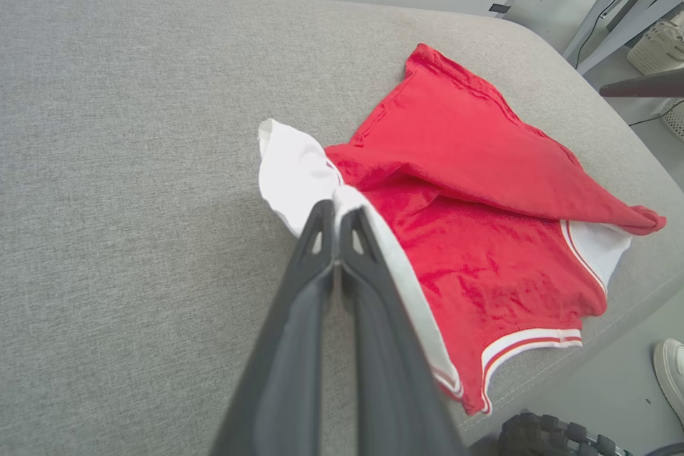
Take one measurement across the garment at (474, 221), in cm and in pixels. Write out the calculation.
True size: about 27.1 cm
Edges: (371, 114), (579, 330)
Size in the image = sqrt((579 - 371)^2 + (330 - 114)^2) = 300 px
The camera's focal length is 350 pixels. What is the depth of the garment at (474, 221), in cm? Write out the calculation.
Depth = focal length * true size / size in the image = 350 * 27.1 / 300 = 31.6 cm
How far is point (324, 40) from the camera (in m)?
0.390
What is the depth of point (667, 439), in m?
0.636
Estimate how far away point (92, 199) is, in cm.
22.0
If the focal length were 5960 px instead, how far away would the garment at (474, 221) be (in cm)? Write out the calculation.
Depth = focal length * true size / size in the image = 5960 * 27.1 / 300 = 538.4 cm
